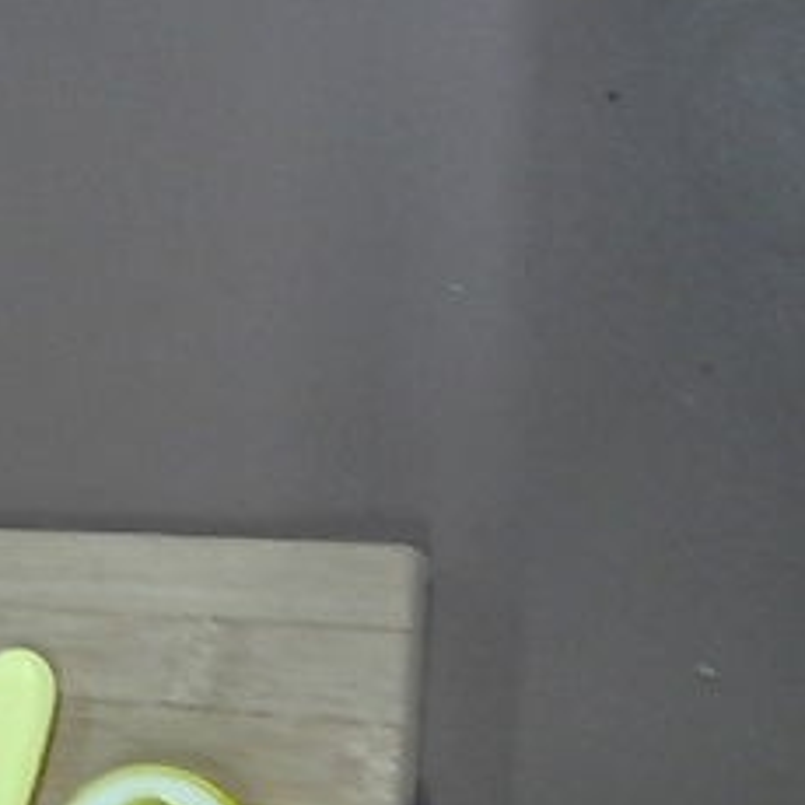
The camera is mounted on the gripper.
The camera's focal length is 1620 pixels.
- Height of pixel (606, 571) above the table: 0 cm.
